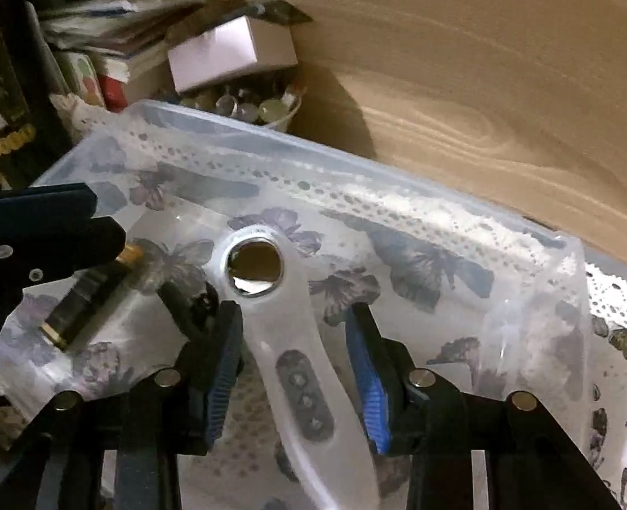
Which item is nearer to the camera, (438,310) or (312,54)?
(438,310)

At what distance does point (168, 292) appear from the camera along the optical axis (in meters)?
0.167

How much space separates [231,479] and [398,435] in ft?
0.338

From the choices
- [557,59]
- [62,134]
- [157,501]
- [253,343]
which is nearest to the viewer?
[157,501]

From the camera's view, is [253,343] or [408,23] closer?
[253,343]

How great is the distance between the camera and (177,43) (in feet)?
0.660

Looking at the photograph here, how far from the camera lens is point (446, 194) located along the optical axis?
0.723 ft

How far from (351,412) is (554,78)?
0.247 meters

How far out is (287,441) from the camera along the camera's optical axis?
12.9cm

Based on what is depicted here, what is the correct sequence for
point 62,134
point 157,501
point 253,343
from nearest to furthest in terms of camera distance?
point 157,501 < point 253,343 < point 62,134

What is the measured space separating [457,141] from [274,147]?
0.165 meters

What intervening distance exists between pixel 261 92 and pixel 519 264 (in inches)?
8.58

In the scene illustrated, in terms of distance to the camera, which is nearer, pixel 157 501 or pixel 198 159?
pixel 157 501

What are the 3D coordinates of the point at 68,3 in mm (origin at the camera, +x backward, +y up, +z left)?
(-164, 192, 188)

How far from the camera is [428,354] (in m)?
0.176

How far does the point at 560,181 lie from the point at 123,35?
34.8 centimetres

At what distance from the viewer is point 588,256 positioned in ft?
0.713

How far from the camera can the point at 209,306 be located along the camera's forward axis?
0.526 feet

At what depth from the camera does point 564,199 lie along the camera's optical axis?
0.241 metres

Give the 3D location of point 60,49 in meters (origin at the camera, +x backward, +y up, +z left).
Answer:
(-0.174, 0.150, 0.188)

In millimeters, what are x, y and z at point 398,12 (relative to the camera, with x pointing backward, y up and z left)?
(-195, 167, -63)

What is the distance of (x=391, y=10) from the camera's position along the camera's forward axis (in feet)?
0.643

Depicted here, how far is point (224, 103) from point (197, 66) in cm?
3.4
